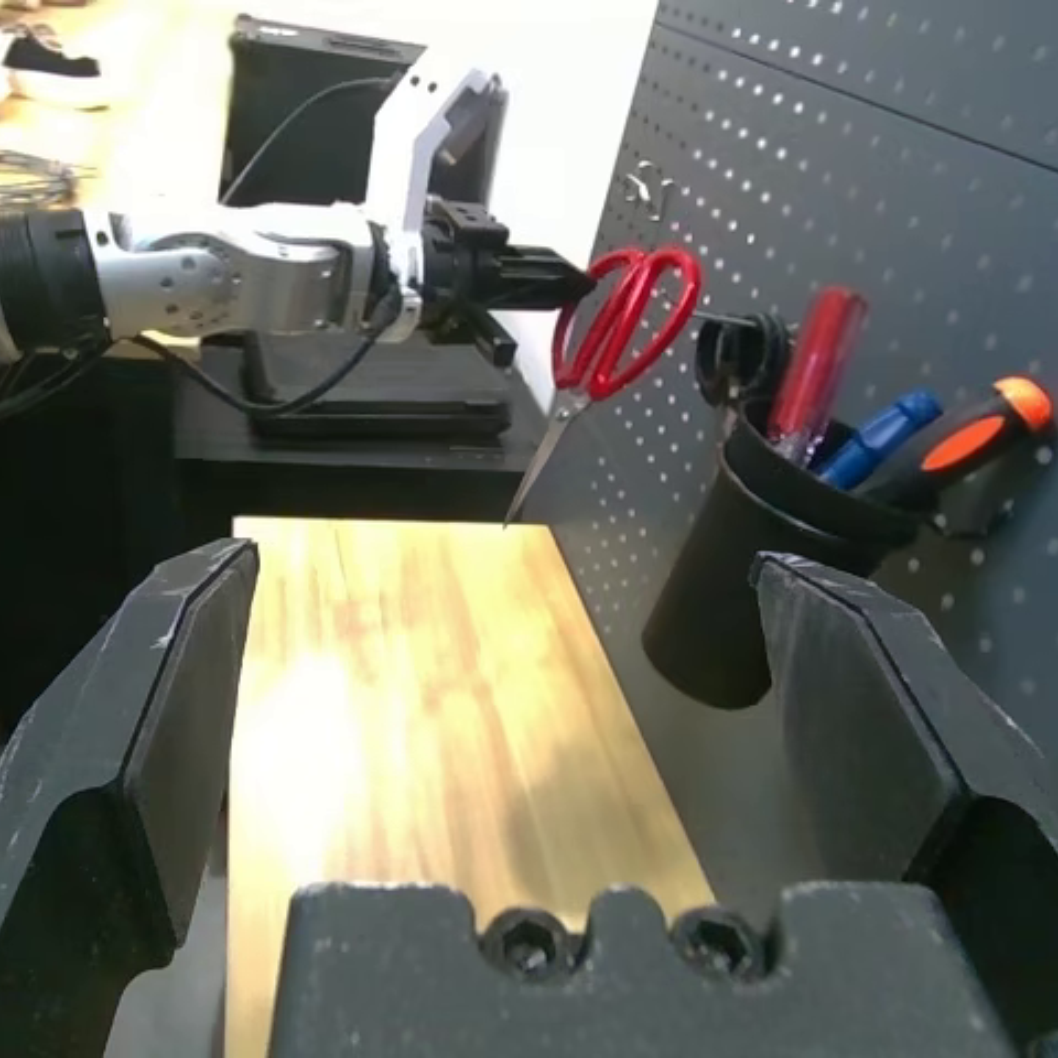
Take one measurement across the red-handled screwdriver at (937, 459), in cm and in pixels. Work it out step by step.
Real size: about 7.7 cm
Edge pixels: (875, 501), (1042, 390)
Size in pixels = sqrt((1042 - 875)^2 + (501 - 390)^2) = 201 px
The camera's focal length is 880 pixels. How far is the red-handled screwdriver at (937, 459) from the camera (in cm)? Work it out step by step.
Depth = focal length * real size / size in pixels = 880 * 7.7 / 201 = 33.7 cm
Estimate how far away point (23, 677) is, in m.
1.128
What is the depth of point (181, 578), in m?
0.109
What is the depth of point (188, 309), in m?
0.418
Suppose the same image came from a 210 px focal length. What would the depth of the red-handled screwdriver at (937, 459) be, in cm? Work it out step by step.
Depth = focal length * real size / size in pixels = 210 * 7.7 / 201 = 8.0 cm
